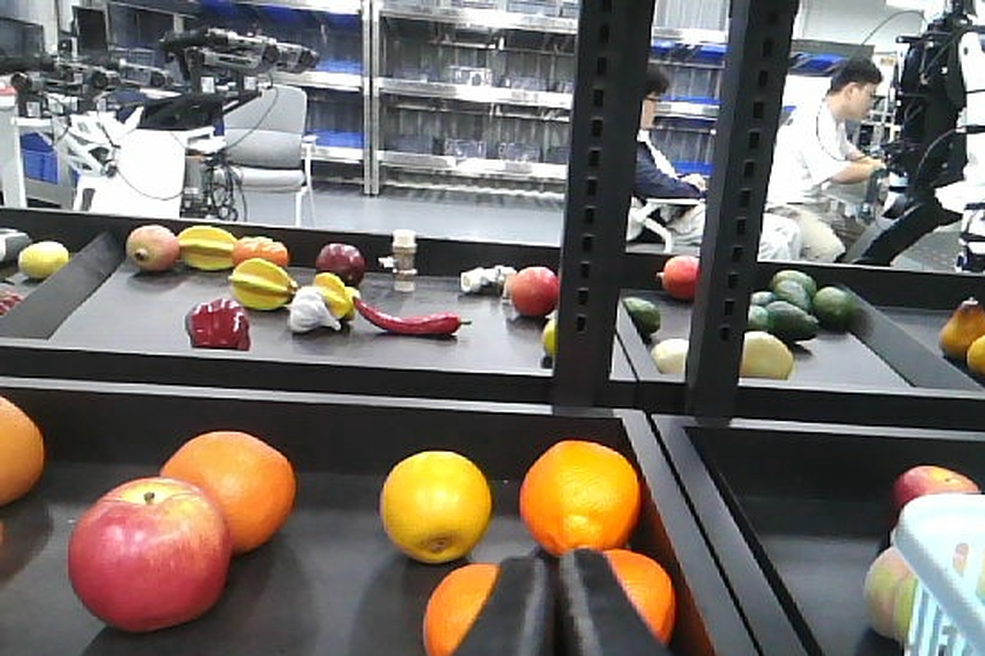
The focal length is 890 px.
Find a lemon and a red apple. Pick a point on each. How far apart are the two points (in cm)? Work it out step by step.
Lemon: at (436, 502), depth: about 64.1 cm
Red apple: at (149, 547), depth: about 53.6 cm
Offset across the image: about 15.8 cm
Depth offset = 64.1 - 53.6 = 10.5 cm
Total distance = sqrt(offset across the image^2 + depth offset^2) = sqrt(15.8^2 + 10.5^2) = 19.0 cm
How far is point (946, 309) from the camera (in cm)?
164.4
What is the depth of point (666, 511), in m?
0.646
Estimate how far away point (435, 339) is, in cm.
122.6
